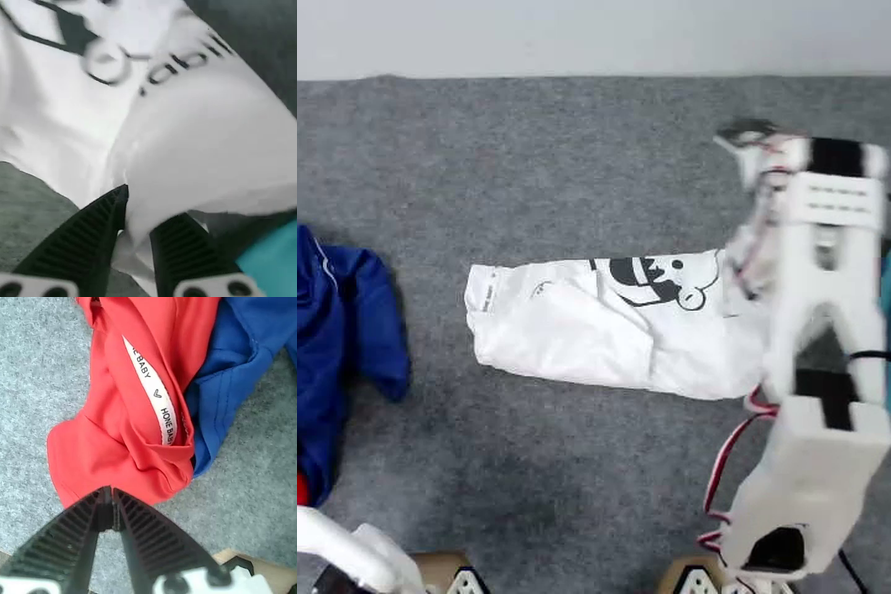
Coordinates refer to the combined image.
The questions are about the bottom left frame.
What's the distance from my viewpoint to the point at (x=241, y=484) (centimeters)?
22 cm
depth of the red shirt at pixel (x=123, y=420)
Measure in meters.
0.16 m
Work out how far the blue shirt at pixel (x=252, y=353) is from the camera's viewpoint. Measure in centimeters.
16 cm
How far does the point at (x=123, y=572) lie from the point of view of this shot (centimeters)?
24 cm
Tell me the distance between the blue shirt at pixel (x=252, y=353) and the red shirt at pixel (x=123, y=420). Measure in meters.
0.08 m
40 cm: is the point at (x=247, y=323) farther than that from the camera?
no
